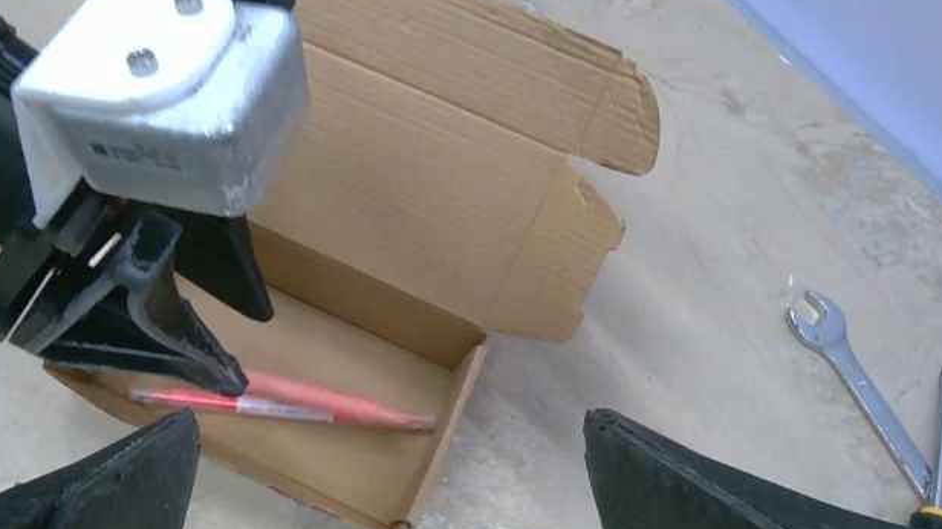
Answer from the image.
sideways alignment to the wrench:
25.7 centimeters right.
left or right from the fingertips to the box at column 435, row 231:
Right.
gripper advance to level with the box:
16.5 centimeters.
